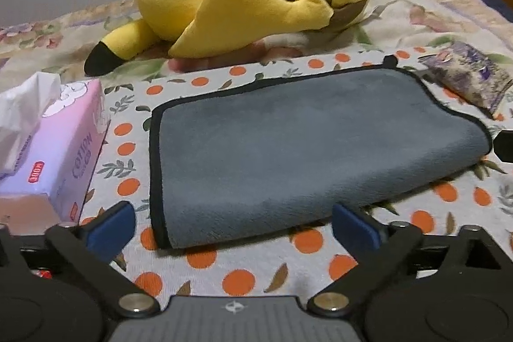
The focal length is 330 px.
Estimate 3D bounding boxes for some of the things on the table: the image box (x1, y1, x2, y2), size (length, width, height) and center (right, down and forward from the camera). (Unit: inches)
1. gray cloth: [150, 67, 491, 248], [11.3, 6.9, 1.1], [2.1, -1.4, 11.3] in

